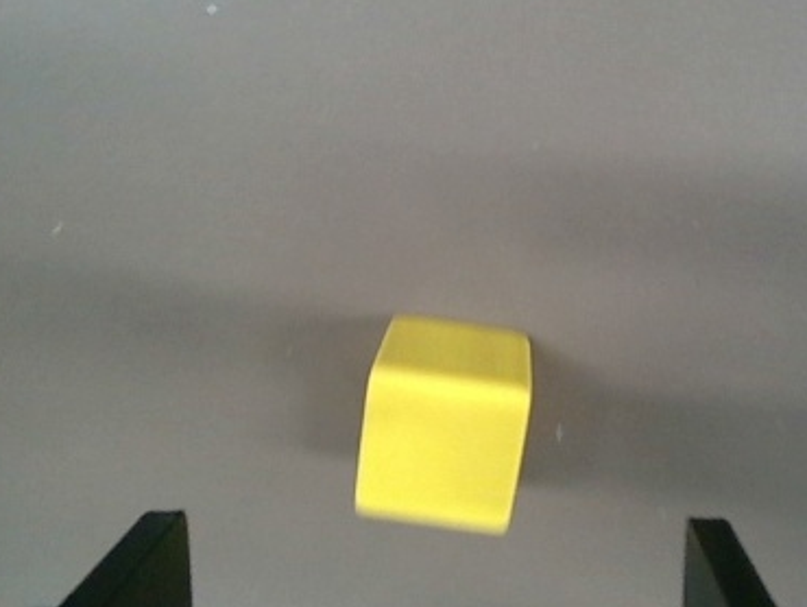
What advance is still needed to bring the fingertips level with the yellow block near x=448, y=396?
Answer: 0.09 m
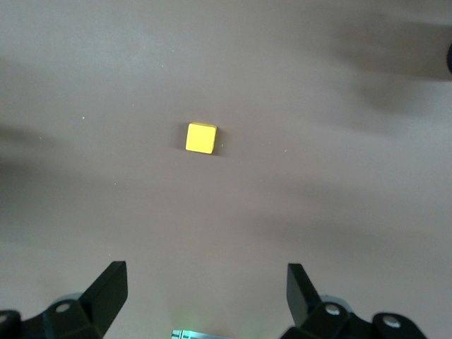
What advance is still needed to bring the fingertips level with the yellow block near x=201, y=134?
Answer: 0.35 m
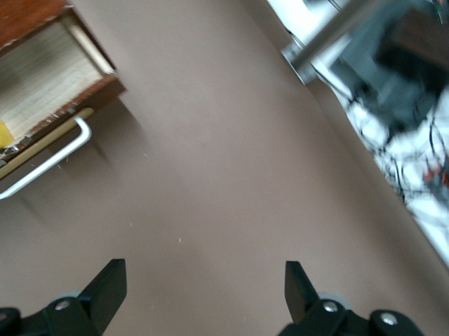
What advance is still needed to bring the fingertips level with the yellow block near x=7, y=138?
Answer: 0.24 m
